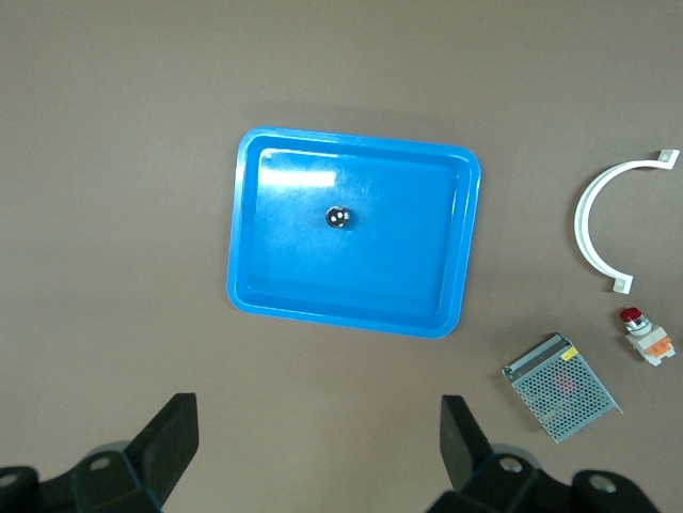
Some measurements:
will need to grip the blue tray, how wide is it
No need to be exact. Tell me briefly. 13 inches, roughly.
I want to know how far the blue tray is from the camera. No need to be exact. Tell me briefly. About 24 inches.
